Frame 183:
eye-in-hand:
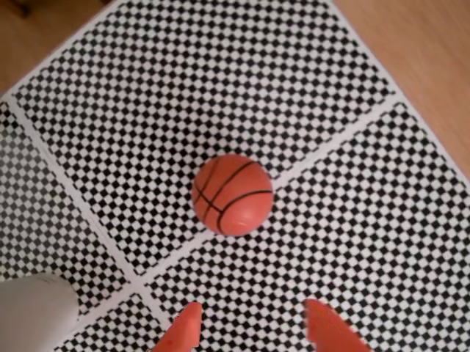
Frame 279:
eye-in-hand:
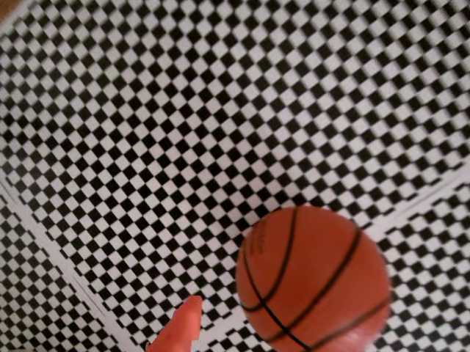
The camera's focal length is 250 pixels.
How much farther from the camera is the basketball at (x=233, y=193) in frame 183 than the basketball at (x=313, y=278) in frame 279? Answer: 3.0 inches
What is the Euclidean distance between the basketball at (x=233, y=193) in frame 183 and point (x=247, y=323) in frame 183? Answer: 5.4 inches
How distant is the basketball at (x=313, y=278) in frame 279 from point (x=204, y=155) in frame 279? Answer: 3.3 inches
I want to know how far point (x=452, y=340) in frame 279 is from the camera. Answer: 6.0 inches
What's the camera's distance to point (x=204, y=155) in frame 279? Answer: 5.6 inches
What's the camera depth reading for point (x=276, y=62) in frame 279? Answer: 5.2 inches
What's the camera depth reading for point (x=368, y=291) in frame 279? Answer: 3.7 inches
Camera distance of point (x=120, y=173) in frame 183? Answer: 8.8 inches
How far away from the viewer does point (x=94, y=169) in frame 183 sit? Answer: 8.8 inches
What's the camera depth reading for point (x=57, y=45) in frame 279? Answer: 5.3 inches
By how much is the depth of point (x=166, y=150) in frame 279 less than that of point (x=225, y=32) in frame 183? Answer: 2.7 inches
